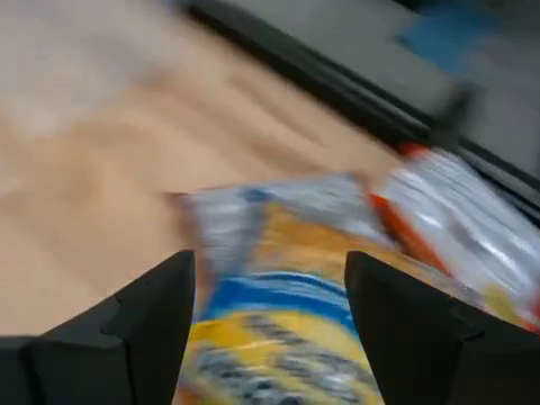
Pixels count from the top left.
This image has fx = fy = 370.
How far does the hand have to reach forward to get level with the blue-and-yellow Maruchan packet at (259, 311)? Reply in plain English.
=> For the fingertips to be even with the blue-and-yellow Maruchan packet at (259, 311), the arm must advance 5.6 centimetres.
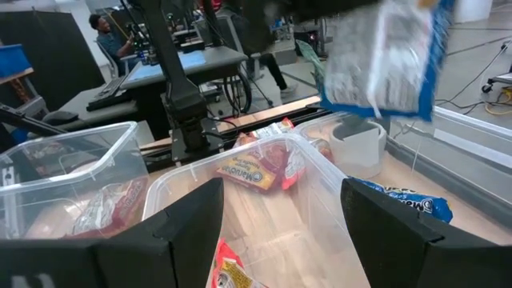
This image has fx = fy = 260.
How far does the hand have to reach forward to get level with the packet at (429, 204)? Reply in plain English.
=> For the fingertips to be even with the packet at (429, 204), the arm must advance 12.2 centimetres.
